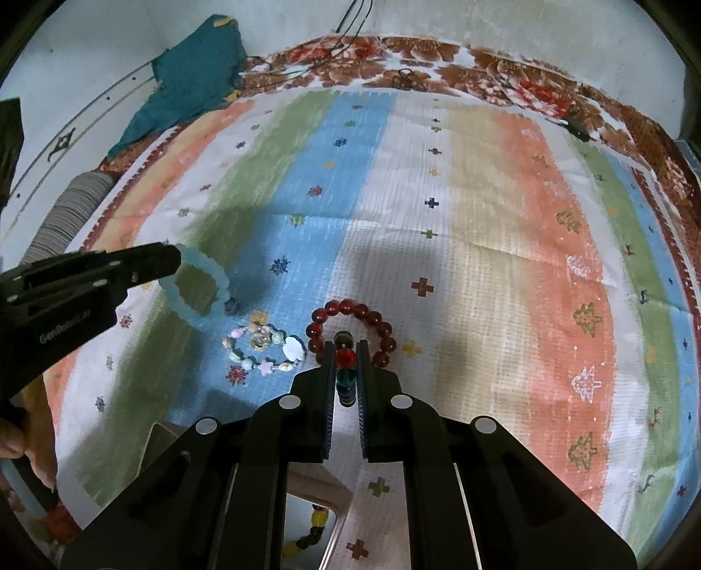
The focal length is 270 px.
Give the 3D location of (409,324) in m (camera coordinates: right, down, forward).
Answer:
(0.050, 0.032, 0.220)

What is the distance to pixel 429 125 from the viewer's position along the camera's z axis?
37.8 centimetres

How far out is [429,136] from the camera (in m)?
0.359

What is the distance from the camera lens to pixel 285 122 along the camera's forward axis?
1.404 feet

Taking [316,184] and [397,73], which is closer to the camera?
[316,184]

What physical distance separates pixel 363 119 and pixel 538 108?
1.449 ft

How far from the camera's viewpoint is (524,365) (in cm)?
18.9

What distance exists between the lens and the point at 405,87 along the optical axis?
18.82 inches

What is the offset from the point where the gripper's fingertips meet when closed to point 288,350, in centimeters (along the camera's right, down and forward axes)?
(-5.3, 1.7, 9.1)

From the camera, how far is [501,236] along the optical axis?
0.828 ft

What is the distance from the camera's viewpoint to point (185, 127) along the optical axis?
1.703 feet

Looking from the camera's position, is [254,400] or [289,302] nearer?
[254,400]

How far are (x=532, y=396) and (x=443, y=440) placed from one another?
0.595 feet

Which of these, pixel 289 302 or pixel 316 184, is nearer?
pixel 289 302

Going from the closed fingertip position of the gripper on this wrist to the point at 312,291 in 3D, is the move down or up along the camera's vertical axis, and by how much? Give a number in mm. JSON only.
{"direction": "up", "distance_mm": 32}

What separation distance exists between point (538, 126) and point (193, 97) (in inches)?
34.61

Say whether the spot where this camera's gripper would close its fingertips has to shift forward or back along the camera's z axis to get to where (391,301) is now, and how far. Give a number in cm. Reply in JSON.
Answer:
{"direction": "forward", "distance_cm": 10.3}

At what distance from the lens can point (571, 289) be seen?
0.703ft

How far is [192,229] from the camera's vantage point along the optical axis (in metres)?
0.310

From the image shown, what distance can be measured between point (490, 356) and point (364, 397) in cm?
16.3

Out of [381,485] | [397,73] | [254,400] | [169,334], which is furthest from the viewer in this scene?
[397,73]

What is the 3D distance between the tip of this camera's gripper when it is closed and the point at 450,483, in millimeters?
87

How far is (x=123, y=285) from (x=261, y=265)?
0.594 feet

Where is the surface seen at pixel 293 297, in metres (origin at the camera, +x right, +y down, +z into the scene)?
(-0.052, 0.010, 0.248)

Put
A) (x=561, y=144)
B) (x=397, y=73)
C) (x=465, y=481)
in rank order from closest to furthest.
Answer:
(x=465, y=481), (x=561, y=144), (x=397, y=73)

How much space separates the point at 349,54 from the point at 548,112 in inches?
22.73

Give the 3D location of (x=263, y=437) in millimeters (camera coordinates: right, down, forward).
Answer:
(-23, 40, 62)
